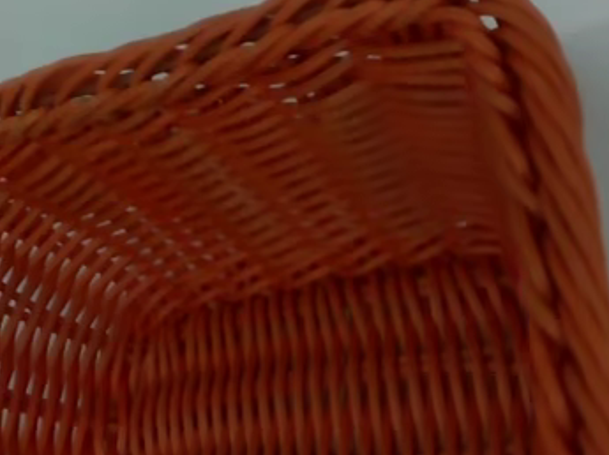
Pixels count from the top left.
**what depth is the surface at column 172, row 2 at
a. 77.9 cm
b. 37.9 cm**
b. 37.9 cm

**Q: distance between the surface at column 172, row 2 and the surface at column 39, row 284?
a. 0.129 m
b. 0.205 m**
a. 0.129 m

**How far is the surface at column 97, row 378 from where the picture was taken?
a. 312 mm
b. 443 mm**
a. 312 mm

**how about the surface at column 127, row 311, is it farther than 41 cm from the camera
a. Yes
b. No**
b. No

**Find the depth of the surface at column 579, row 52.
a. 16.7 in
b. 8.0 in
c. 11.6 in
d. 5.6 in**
c. 11.6 in

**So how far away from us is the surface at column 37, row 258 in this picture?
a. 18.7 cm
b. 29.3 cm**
b. 29.3 cm

